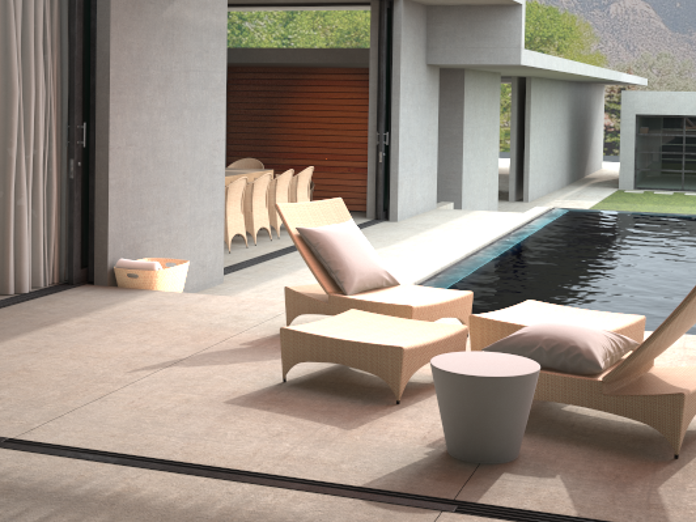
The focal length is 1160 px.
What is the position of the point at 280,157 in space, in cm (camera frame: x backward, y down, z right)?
(-2225, -200, -130)

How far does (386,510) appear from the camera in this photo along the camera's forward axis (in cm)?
439

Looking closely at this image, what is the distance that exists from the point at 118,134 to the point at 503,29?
31.9 ft

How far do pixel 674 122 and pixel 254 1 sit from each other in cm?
1787

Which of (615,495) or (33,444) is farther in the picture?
(33,444)

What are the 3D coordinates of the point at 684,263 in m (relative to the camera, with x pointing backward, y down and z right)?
(-13.33, 0.02, 3.83)

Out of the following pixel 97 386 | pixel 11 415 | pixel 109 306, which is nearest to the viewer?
pixel 11 415

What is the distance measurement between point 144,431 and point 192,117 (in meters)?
5.45

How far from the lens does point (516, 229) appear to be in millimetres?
16341

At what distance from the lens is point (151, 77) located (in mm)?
9581

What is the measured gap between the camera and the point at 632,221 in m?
17.7

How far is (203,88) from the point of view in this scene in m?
10.5

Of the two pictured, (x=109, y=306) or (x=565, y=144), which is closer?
(x=109, y=306)

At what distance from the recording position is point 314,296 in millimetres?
7525

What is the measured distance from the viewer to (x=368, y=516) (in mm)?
4329

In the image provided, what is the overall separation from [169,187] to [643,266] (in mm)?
5752

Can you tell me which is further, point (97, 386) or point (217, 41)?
point (217, 41)

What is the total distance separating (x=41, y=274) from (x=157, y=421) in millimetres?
3729

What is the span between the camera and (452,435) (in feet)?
16.6

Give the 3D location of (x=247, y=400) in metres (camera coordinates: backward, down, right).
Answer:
(-5.92, 0.70, -0.51)

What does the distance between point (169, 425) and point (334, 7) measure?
1397cm

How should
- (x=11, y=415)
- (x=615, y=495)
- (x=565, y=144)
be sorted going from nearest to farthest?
(x=615, y=495)
(x=11, y=415)
(x=565, y=144)

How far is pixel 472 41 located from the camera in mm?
17682
